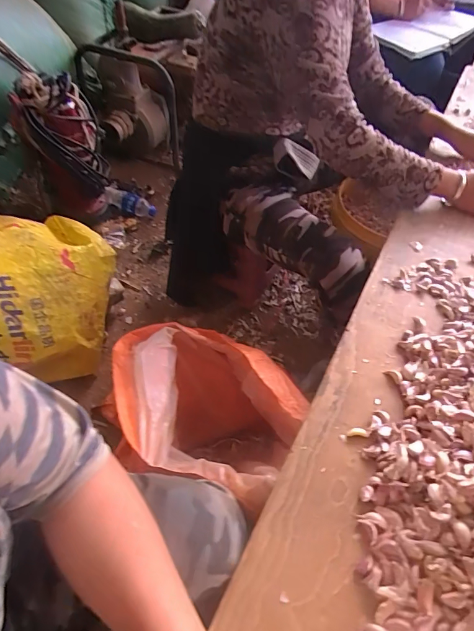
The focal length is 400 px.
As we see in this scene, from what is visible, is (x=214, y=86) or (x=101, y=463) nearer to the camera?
(x=101, y=463)

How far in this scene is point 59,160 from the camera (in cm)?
112.8

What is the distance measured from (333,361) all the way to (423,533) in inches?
8.96

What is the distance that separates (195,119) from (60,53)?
89.9cm

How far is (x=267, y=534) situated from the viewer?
0.418 m

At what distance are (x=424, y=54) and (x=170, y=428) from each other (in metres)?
1.560

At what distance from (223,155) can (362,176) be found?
505 millimetres

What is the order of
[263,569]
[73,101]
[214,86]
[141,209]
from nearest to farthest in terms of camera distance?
[263,569], [214,86], [73,101], [141,209]

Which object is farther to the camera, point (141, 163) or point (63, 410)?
point (141, 163)

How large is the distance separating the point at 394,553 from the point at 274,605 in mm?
129

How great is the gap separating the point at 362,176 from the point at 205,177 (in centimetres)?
61.7

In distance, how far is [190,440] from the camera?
0.844 metres

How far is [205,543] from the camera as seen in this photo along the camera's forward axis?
1.255ft

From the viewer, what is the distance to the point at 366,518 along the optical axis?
425mm

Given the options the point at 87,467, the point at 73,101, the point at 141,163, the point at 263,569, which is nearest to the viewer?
the point at 87,467

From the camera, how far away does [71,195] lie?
4.260 ft

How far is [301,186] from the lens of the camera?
961 mm

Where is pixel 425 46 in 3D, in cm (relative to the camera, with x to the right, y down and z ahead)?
(66.4, -94.7, 139.8)

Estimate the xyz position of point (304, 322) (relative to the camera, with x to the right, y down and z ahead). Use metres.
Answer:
(0.199, 0.019, 1.176)

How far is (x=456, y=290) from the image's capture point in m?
0.644

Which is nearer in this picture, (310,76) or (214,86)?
(310,76)

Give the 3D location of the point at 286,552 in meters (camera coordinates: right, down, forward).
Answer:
(0.050, 0.243, 0.407)

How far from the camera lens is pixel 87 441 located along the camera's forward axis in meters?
0.373
